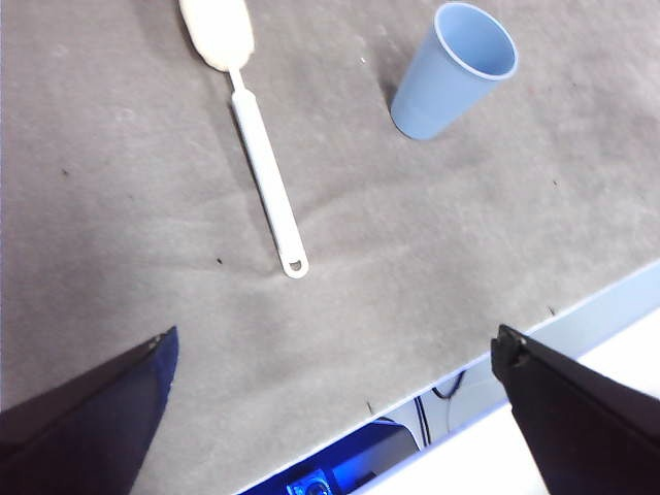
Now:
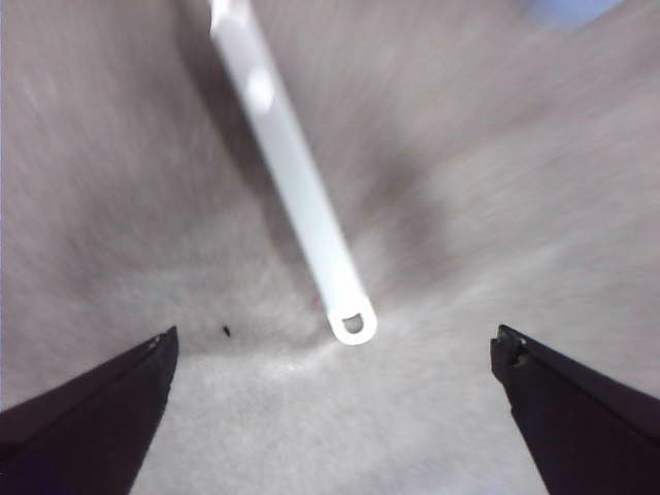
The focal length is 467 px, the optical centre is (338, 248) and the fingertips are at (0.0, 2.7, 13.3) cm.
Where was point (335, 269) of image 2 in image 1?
[288, 234]
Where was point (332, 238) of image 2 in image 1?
[287, 216]
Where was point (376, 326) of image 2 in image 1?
[308, 269]
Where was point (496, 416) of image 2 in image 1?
[374, 332]
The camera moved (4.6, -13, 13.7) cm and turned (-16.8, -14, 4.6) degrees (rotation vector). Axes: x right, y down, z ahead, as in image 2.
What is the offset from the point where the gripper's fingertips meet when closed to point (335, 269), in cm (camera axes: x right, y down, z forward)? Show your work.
Match in image 1: (288, 234)
Lens distortion: small
Without the rotation = (288, 234) rotated by (16.8, 14, -4.6) degrees = (397, 90)
Disparity in y = 90 - 269 = -179 px
Pixels from centre = 90 - 248 = -158 px
Depth = (focal length * move down - pixels from centre * move ahead) / disparity = (467 * (-13) - (-158) * 13.7) / (-179) = (-6071 - (-2164.6)) / (-179) = -3906.4 / (-179) = 21.8 cm
Right of the camera = (x - centre x) * depth / focal length = (335 - 338) * 21.8 / 467 = -0.1 cm
Down from the camera = (y - centre y) * depth / focal length = (269 - 248) * 21.8 / 467 = 1.0 cm
From the fingertips = (right, down, depth) - fingertips = (-0.1, 1.0, 21.8) - (0.0, 2.7, 13.3) = (-0.1, -1.7, 8.5) cm
If I closed now, would that point be between the fingertips? no
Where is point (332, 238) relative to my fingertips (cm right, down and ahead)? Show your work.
Match in image 1: (287, 216)
Lens distortion: small
Without the rotation = (287, 216) rotated by (16.8, 14, -4.6) degrees = (394, 70)
Disparity in y = 70 - 238 = -168 px
Pixels from centre = 70 - 248 = -178 px
Depth = (focal length * move down - pixels from centre * move ahead) / disparity = (467 * (-13) - (-178) * 13.7) / (-168) = (-6071 - (-2438.6)) / (-168) = -3632.4 / (-168) = 21.6 cm
Right of the camera = (x - centre x) * depth / focal length = (332 - 338) * 21.6 / 467 = -0.3 cm
Down from the camera = (y - centre y) * depth / focal length = (238 - 248) * 21.6 / 467 = -0.5 cm
From the fingertips = (right, down, depth) - fingertips = (-0.3, -0.5, 21.6) - (0.0, 2.7, 13.3) = (-0.3, -3.2, 8.3) cm
If I closed now, would that point be between the fingertips? no
